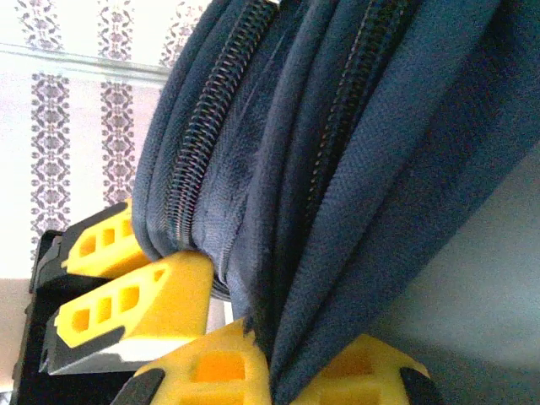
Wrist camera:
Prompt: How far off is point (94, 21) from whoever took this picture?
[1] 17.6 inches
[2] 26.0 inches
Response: 2

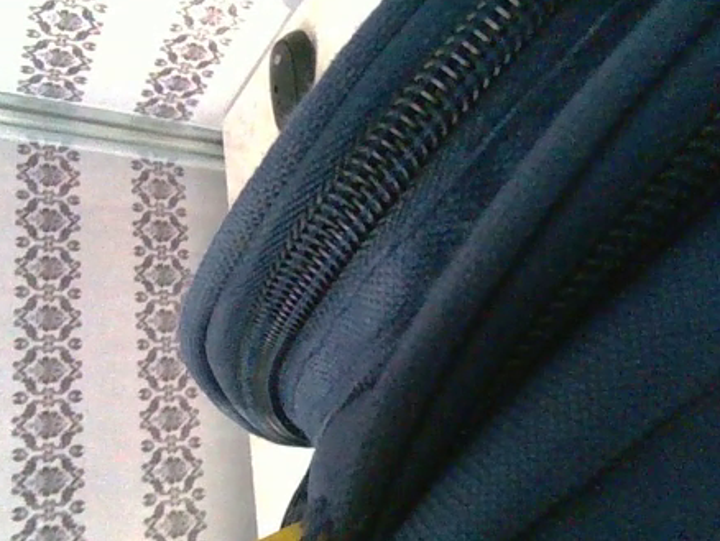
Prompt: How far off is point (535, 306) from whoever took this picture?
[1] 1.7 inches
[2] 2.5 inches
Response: 2

